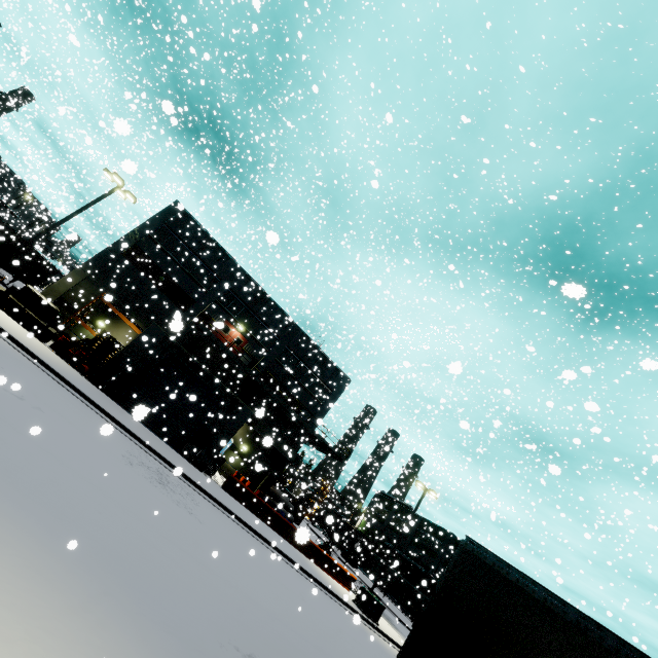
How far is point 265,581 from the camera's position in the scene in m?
12.6

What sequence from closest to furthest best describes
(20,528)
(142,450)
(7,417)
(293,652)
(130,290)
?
(20,528)
(7,417)
(293,652)
(142,450)
(130,290)

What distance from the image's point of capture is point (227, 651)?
6672mm

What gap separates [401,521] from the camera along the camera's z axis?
2805 inches

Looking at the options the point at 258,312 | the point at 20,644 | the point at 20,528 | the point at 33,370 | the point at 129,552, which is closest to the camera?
the point at 20,644

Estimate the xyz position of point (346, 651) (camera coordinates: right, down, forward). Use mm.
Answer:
(693, 12414, 12672)

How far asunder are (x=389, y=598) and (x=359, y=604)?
3789cm

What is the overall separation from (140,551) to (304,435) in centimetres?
2627

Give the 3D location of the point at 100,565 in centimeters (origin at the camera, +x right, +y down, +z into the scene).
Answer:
(-415, 430, 597)

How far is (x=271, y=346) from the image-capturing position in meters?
33.0

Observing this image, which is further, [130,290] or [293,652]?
[130,290]

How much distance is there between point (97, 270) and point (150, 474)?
18987mm

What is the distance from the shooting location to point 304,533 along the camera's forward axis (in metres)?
3.25

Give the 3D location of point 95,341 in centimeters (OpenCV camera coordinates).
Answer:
(-1524, 84, 2144)

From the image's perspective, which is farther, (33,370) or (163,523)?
(33,370)

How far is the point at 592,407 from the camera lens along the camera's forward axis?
4.79 m

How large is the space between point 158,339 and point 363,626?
21.3m

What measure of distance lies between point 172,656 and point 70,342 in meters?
20.0

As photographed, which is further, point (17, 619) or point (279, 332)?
point (279, 332)

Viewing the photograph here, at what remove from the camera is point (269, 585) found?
41.2ft

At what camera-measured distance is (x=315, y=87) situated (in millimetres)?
7602

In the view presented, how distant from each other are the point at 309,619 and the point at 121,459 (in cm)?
944

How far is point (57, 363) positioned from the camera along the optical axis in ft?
55.5
